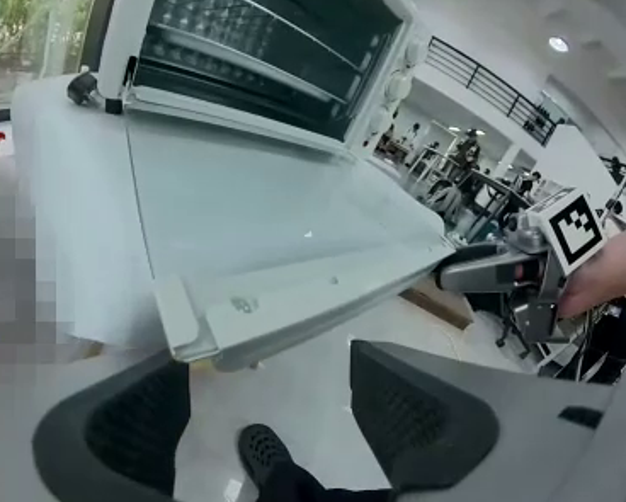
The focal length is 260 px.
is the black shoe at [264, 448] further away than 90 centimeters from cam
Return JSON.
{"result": false}
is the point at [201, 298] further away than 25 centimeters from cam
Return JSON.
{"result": false}
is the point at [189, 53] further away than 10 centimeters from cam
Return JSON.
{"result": true}
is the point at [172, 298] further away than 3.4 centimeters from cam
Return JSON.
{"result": true}
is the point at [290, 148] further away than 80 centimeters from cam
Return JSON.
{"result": false}
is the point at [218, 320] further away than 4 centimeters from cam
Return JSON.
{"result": true}
